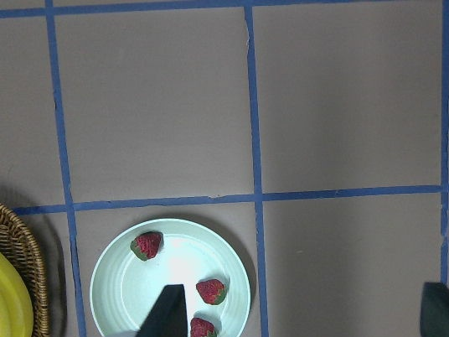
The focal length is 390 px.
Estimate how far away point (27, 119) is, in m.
0.480
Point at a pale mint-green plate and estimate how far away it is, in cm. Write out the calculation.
Location: (127, 284)
Endpoints: (101, 255), (244, 326)
Size in pixels = √((244 - 101)² + (326 - 255)²) = 160 px
True size ≈ 19.8 cm
Distance = focal length × true size / size in pixels = 390 × 19.8 / 160 = 48.3 cm
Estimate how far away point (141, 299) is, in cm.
50.6
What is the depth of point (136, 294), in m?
0.505
